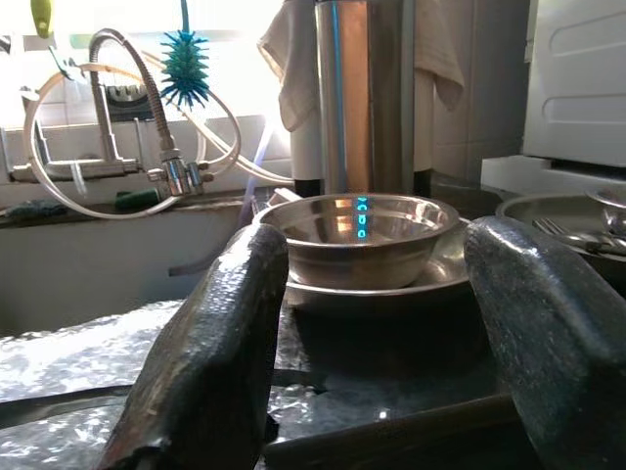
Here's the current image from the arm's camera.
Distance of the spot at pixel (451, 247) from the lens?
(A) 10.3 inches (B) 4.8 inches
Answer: A
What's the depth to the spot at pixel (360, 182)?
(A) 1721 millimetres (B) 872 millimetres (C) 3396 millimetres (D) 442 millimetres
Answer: D
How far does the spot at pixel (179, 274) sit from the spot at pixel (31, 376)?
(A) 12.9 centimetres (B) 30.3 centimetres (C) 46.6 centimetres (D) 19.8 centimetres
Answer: C
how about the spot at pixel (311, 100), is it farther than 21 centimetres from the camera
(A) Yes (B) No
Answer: A
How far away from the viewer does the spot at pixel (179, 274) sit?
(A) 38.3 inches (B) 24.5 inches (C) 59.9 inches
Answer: B
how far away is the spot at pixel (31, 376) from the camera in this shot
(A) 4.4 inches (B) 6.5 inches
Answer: B
